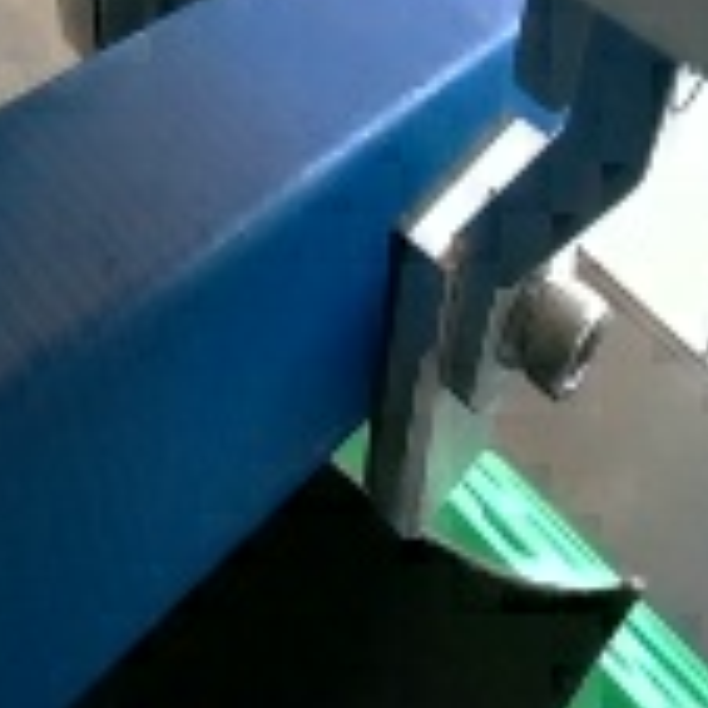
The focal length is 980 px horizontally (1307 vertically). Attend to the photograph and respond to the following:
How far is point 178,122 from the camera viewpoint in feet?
0.354

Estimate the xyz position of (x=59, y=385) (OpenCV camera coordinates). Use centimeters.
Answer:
(-2.7, 0.2, 8.8)

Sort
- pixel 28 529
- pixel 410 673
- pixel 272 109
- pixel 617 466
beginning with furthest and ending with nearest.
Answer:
1. pixel 617 466
2. pixel 410 673
3. pixel 272 109
4. pixel 28 529

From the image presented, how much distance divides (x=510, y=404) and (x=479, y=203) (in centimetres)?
48.0

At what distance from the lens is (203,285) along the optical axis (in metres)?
0.098

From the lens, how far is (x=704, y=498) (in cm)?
55.5

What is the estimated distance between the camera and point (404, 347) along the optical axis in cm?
12.2

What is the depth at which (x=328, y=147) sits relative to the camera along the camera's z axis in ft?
0.357

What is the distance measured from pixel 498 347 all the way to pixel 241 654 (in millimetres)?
65

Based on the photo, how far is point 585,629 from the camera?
142 millimetres

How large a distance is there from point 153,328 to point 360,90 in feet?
0.113

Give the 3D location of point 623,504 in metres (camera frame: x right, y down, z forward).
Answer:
(0.149, 0.064, 0.564)

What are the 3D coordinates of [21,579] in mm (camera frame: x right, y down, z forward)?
(-32, 16, 91)

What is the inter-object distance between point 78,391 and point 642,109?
5.6cm

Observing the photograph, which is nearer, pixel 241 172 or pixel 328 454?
pixel 241 172

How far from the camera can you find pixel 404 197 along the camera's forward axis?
12.0 cm

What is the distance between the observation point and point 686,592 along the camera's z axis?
54.6 cm

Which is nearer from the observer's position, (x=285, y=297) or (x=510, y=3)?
(x=285, y=297)

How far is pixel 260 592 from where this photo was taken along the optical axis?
0.523 ft

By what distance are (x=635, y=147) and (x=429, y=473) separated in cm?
4.7

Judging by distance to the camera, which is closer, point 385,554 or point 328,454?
point 328,454

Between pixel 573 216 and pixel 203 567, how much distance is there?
5.1cm

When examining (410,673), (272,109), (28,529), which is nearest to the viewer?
(28,529)
